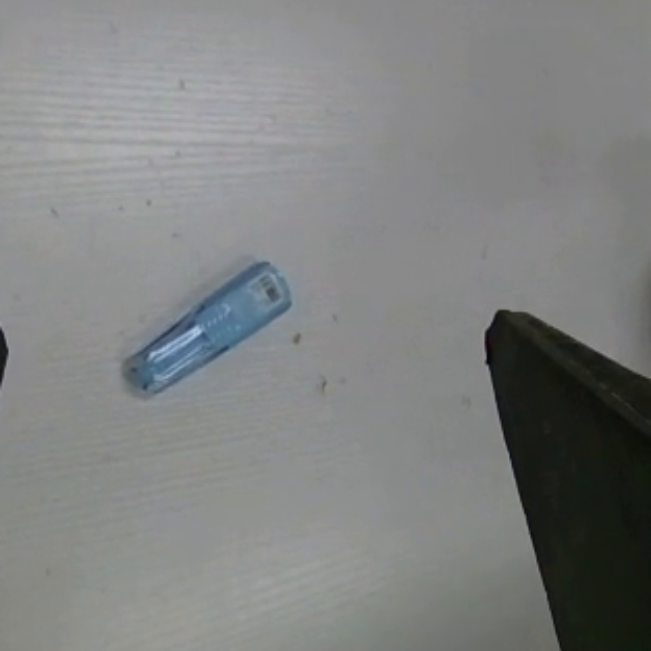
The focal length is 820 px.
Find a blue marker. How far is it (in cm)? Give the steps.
Position in the image: (254, 298)
Edges: (131, 384), (283, 277)
Size in pixels = sqrt((283 - 131)**2 + (384 - 277)**2) = 186 px
True size ~ 8.6 cm
Depth = focal length * true size / size in pixels = 820 * 8.6 / 186 = 37.9 cm
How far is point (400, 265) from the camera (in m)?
0.435
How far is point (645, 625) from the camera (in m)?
0.089
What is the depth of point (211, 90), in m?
0.401
